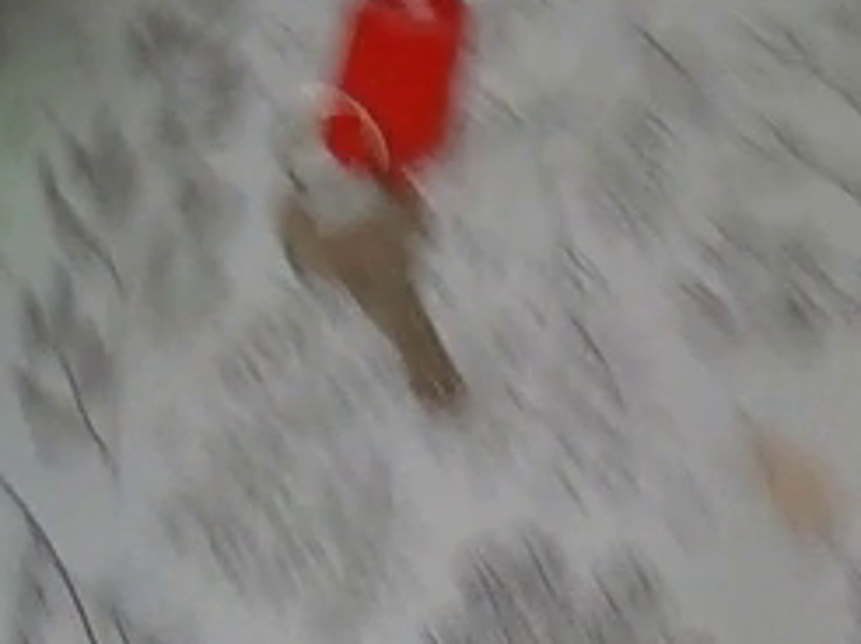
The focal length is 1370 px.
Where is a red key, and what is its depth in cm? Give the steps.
Position in the image: (411, 19)
Edge pixels: (341, 63), (458, 86)
Span in pixels = sqrt((458 - 341)**2 + (86 - 63)**2) = 119 px
Actual span ~ 2.2 cm
Distance from the camera = focal length * actual span / span in pixels = 1370 * 2.2 / 119 = 25.3 cm
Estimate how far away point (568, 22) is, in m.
0.255
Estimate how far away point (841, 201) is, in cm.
23.5
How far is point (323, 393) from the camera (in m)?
0.221
